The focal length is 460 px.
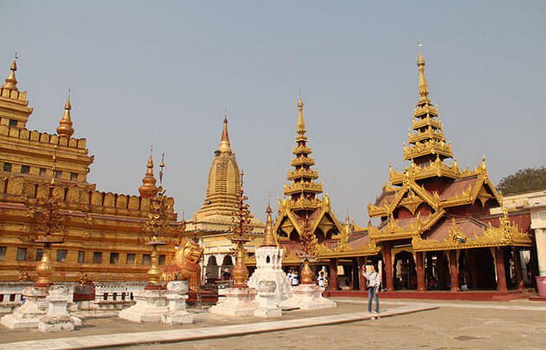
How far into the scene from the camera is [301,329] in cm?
1238

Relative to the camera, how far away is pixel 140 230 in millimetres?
29078

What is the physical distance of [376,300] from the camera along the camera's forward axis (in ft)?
50.9

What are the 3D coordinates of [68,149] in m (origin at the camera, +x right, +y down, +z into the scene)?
(-14.20, -1.74, 31.66)

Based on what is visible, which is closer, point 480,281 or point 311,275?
point 311,275

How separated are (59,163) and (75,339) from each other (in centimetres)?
2363

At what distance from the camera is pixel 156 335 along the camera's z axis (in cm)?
1066

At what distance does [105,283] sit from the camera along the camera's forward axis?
25906 mm

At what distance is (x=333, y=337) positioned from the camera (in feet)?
35.0

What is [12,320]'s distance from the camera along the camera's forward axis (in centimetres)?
1315

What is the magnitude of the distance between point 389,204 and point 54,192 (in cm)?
1995

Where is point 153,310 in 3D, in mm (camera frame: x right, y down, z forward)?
(-3838, 4351, 14641)

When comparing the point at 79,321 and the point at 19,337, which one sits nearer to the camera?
the point at 19,337

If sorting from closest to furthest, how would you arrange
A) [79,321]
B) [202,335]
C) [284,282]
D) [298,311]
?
[202,335]
[79,321]
[298,311]
[284,282]

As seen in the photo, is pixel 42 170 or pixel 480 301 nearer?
pixel 480 301

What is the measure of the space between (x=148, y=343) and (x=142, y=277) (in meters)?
19.3

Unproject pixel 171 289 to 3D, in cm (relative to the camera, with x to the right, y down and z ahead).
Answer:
(-317, 358, 1427)

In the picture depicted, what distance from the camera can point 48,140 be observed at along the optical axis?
31109 mm

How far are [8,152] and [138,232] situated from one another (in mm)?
9780

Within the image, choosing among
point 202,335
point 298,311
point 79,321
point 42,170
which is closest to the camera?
point 202,335

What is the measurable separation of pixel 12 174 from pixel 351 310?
22440 mm

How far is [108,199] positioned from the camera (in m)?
28.9

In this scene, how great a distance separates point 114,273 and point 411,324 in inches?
771
